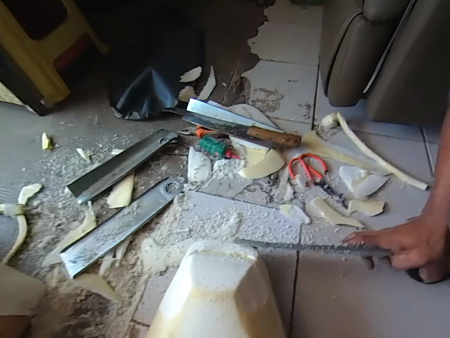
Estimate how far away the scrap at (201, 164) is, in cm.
65.3
